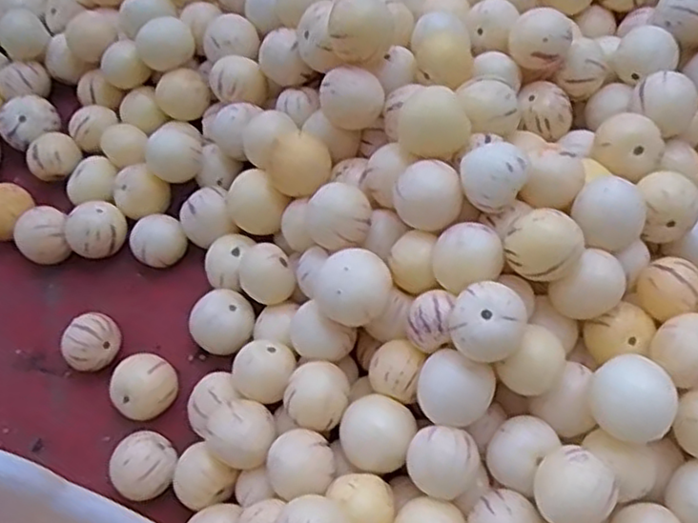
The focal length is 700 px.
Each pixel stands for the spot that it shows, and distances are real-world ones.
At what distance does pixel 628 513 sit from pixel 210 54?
0.50 meters

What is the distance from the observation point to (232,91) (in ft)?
2.01

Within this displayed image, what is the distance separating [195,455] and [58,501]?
0.336 feet

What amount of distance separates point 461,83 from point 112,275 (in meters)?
0.35

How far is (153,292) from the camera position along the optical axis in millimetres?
612

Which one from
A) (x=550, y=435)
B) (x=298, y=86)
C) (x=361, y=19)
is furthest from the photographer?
(x=298, y=86)

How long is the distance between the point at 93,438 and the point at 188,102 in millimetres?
309

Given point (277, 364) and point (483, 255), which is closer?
point (483, 255)

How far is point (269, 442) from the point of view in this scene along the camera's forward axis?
19.26 inches

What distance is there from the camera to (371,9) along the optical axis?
0.52m

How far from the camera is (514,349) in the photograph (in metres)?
0.45

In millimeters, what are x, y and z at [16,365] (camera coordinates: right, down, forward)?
(-293, 92, 615)

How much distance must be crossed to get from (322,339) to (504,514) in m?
0.17

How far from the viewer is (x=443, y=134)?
50.8cm

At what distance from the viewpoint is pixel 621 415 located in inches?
17.16

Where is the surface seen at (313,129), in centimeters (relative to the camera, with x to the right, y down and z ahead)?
(-3.0, -11.1, 58.5)

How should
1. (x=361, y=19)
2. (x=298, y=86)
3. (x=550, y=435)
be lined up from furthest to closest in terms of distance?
(x=298, y=86) → (x=361, y=19) → (x=550, y=435)

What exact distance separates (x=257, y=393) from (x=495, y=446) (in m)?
0.18

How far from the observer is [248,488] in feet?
1.63

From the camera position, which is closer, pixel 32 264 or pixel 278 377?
pixel 278 377

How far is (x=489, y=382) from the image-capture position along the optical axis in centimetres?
45.3

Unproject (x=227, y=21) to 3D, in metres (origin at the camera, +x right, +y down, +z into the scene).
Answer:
(-0.111, -0.219, 0.641)
